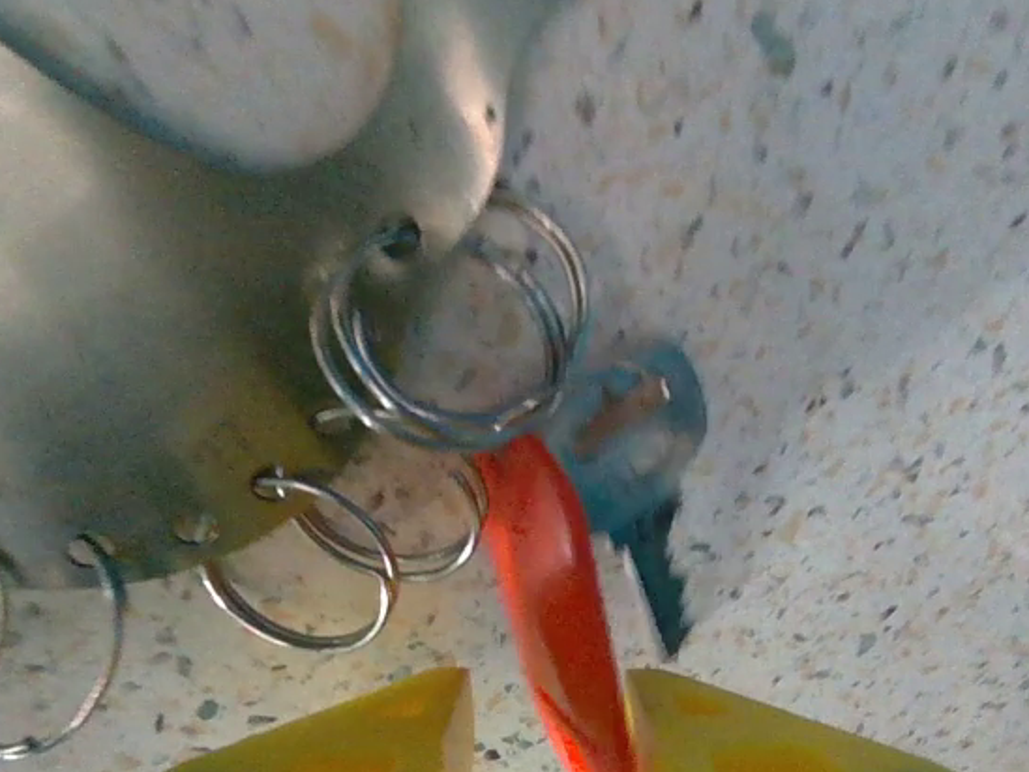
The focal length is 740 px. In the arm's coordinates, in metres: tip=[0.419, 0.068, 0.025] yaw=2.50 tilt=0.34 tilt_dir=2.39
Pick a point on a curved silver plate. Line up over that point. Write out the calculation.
Curved silver plate: at (124, 366)
Where the gripper would land: (548, 703)
Error right in the picture ≈ -0.039 m
Error up in the picture ≈ 0.047 m
Picture right, in the arm's axes = (cos(yaw), sin(yaw)) = (cos(2.50), sin(2.50)) = (-0.801, 0.598)
Picture up, in the arm's axes = (-sin(yaw), cos(yaw)) = (-0.598, -0.801)
Move = error right × picture right + error up × picture up = -0.039 × (-0.801, 0.598) + 0.047 × (-0.598, -0.801) = (0.003, -0.061) m
New position = tip + move = (0.419, 0.068) + (0.003, -0.061) = (0.422, 0.007) m
Length of the move = √(0.003² + (-0.061)²) = 0.061 m
Already lined up (within 0.02 m)? 0.061 ≥ 0.02, so no
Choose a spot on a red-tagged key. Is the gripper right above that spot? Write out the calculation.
Red-tagged key: at (536, 527)
Where the gripper would land: (548, 703)
Error right in the picture ≈ 0.000 m
Error up in the picture ≈ 0.025 m
Picture right, in the arm's axes = (cos(yaw), sin(yaw)) = (cos(2.50), sin(2.50)) = (-0.801, 0.598)
Picture up, in the arm's axes = (-sin(yaw), cos(yaw)) = (-0.598, -0.801)
Move = error right × picture right + error up × picture up = 0.000 × (-0.801, 0.598) + 0.025 × (-0.598, -0.801) = (-0.015, -0.020) m
New position = tip + move = (0.419, 0.068) + (-0.015, -0.020) = (0.404, 0.048) m
Length of the move = √((-0.015)² + (-0.020)²) = 0.025 m
Lined up (within 0.02 m)? 0.025 ≥ 0.02, so no
